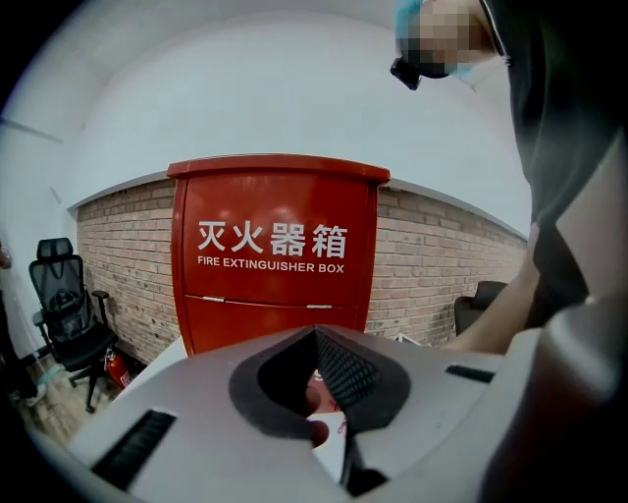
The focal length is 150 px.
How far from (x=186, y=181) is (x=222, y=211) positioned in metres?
0.091

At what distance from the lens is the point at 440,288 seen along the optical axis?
73.6cm

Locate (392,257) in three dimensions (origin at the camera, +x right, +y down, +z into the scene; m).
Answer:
(0.390, 0.029, 0.680)

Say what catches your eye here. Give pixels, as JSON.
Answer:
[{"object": "small red extinguisher", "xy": [116, 367]}]

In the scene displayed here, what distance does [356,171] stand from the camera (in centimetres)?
18.6

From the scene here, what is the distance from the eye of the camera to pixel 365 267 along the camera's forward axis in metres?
0.216

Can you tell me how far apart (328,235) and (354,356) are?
0.158m

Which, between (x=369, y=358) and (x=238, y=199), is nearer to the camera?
(x=369, y=358)

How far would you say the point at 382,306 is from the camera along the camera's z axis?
709 mm

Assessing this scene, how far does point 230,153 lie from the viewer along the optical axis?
1.435 ft

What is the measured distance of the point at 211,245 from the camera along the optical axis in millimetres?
194

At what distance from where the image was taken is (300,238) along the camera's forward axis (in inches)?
7.94

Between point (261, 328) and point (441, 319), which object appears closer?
point (261, 328)

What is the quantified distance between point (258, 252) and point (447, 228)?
100.3cm

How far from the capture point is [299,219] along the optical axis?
198 mm

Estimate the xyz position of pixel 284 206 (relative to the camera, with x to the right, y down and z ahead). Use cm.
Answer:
(-4.0, -6.2, 19.5)

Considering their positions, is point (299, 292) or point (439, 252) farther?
point (439, 252)

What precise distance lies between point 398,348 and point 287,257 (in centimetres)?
16.6
